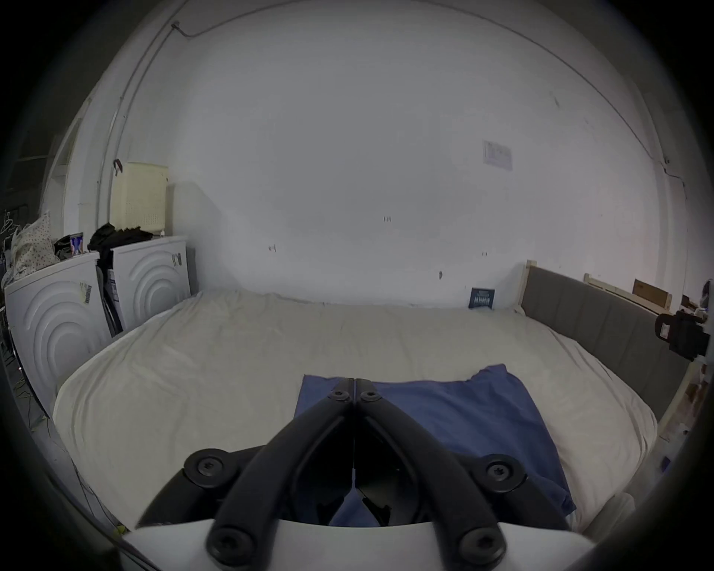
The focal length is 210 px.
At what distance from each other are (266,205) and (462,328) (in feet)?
3.985

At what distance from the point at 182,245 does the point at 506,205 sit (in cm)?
202.1

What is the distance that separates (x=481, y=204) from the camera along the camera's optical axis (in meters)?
1.048

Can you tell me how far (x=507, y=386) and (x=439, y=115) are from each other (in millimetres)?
1366

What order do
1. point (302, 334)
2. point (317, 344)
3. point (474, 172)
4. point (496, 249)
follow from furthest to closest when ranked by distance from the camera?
point (496, 249) > point (474, 172) > point (302, 334) > point (317, 344)

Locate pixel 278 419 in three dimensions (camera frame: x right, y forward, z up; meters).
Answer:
(-0.167, 0.372, -0.281)

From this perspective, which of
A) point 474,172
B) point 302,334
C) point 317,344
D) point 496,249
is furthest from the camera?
point 496,249

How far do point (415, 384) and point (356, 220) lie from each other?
0.875 m

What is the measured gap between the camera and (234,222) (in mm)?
1131

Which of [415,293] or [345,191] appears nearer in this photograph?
[345,191]

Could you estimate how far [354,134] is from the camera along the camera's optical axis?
38.59 inches

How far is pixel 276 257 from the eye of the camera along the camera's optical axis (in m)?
1.177

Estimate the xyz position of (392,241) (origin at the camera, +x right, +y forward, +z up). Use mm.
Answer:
(193, 1130, 249)

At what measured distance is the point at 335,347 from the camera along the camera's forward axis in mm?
678

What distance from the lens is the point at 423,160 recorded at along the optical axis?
100.6cm

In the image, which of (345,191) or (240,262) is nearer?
(345,191)

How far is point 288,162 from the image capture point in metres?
1.031

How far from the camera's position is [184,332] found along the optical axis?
0.610m

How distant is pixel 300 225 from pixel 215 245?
2.006ft

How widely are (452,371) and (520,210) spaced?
1.153 metres

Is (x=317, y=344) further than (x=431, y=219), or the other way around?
(x=431, y=219)

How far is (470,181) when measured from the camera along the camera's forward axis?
40.02 inches

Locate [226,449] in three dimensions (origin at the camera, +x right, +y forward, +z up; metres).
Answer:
(-0.246, 0.269, -0.306)
